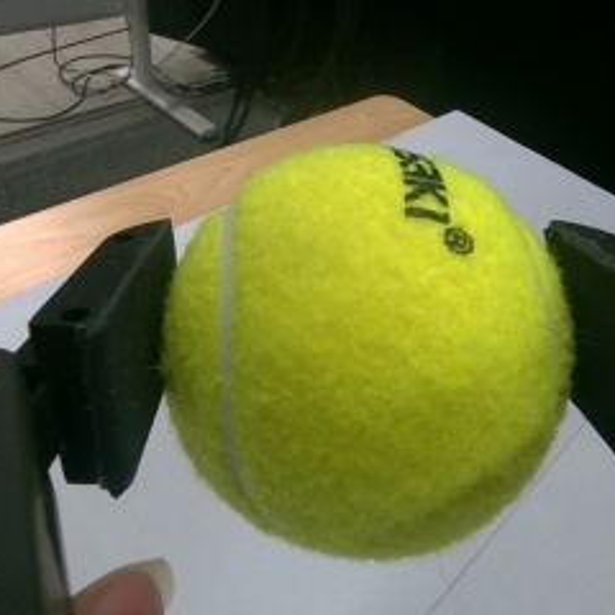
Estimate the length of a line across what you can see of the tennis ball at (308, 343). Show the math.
Actual size ≈ 6.6 cm
Endpoints: (164, 326), (566, 376)
Size in pixels = √((566 − 164)² + (376 − 326)²) = 405 px
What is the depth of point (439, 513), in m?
0.08
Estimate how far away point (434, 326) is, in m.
0.08
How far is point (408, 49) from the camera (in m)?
1.44
